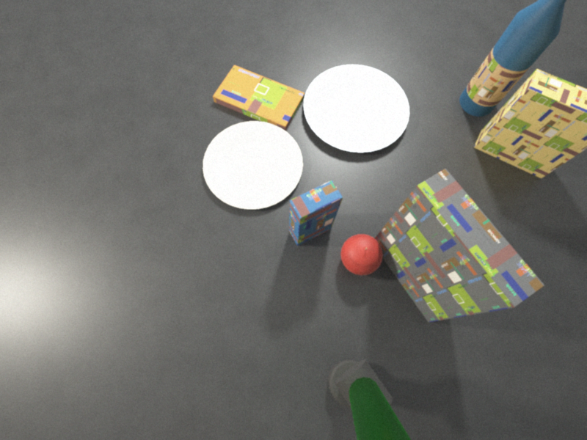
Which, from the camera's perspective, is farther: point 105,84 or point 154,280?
point 105,84

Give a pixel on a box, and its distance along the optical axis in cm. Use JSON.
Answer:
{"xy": [453, 254], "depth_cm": 50.4}

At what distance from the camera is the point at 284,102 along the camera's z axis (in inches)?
34.05

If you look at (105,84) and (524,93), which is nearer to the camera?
(524,93)

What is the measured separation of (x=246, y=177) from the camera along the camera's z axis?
0.812m

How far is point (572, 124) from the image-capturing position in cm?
67.5

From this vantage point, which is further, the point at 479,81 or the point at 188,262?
the point at 479,81

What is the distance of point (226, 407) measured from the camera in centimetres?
65.1

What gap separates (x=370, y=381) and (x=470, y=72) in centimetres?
85.0

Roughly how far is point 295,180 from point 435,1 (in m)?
0.726

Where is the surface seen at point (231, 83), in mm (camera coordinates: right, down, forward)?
(-157, -347, 882)

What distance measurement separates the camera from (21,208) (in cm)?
78.0

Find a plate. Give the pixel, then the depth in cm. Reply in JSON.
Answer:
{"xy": [356, 108], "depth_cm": 88.5}

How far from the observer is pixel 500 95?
814 mm

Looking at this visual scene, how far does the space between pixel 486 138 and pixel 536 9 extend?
259 millimetres

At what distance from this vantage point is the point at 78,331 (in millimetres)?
692

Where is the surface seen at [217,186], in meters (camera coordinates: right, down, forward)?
(-0.173, -0.076, 0.793)

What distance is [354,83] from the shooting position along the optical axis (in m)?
0.909

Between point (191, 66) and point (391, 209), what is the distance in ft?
2.104
